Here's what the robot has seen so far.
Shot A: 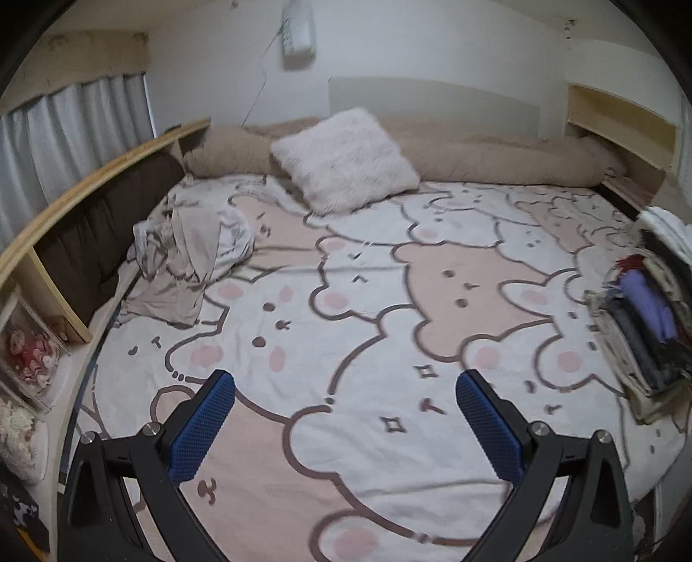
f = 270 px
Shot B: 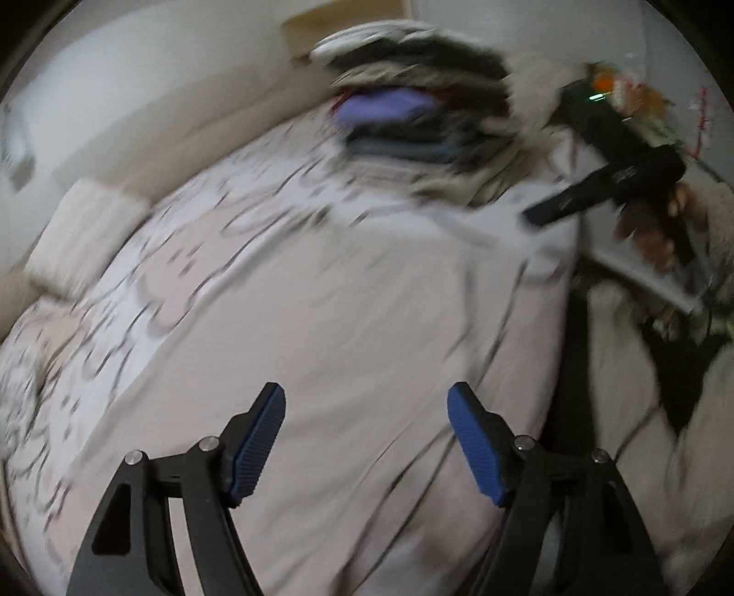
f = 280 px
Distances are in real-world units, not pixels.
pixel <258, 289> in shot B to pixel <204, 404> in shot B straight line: 15.3 cm
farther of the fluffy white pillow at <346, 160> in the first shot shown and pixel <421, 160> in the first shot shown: pixel <421, 160> in the first shot shown
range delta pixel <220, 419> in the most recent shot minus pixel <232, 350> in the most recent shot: -5.2 cm
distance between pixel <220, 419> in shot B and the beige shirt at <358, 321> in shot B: 15.7 cm
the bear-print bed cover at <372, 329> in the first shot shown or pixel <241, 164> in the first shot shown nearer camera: the bear-print bed cover at <372, 329> in the first shot shown
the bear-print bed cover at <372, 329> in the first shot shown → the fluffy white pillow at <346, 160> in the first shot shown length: 54.1 cm
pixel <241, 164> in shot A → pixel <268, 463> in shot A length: 87.7 cm
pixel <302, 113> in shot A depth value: 97.2 cm
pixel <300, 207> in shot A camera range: 78.2 cm
